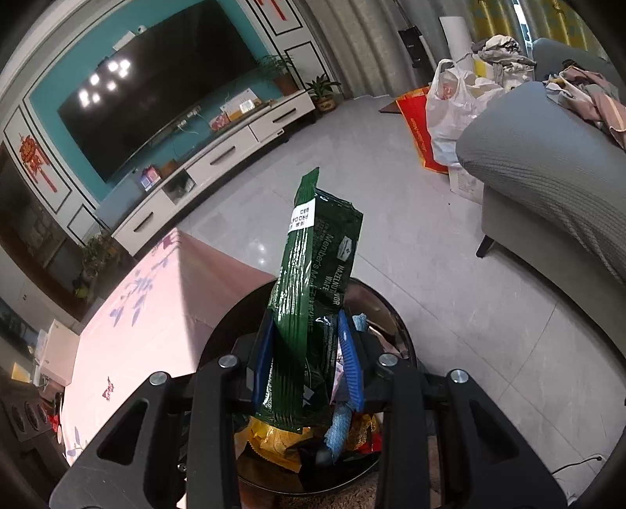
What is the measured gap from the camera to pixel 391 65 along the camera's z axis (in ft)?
4.817

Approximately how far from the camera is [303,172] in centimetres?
136.9

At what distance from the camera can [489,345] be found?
43.3cm

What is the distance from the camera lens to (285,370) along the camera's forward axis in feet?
0.339

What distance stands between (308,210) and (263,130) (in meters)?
1.916

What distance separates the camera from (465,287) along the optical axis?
556 millimetres

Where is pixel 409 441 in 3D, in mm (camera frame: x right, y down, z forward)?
(25, 47, 42)

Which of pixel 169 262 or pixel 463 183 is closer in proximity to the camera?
pixel 169 262

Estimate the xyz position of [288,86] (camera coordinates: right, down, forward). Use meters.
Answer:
(-0.193, -1.501, 1.787)

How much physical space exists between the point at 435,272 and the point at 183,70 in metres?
2.207

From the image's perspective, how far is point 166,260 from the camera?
454mm

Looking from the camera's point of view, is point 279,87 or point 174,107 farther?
point 279,87

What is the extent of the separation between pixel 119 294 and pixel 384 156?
1.258 meters

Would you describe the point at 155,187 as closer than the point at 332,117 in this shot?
Yes

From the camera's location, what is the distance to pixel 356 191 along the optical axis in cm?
102.9

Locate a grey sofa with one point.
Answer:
[548,172]

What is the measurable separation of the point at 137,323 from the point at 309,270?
0.425 metres

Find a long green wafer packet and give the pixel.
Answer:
(313, 298)

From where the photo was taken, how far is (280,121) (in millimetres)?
1761
